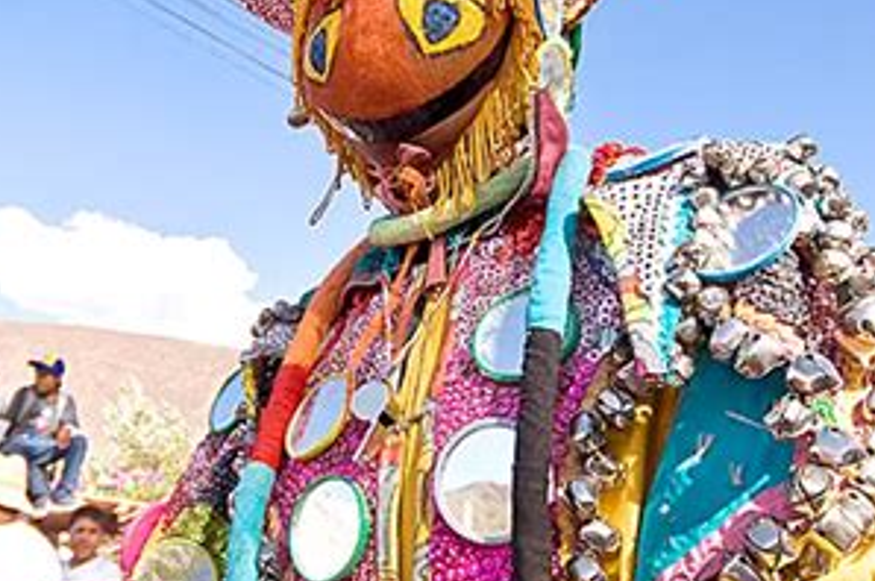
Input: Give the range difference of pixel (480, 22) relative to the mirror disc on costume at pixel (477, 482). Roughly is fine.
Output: 158 millimeters
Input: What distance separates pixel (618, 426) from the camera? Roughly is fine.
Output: 1006 millimeters
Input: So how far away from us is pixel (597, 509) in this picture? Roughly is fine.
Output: 1001 millimeters
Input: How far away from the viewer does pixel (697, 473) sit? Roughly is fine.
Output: 957 millimeters
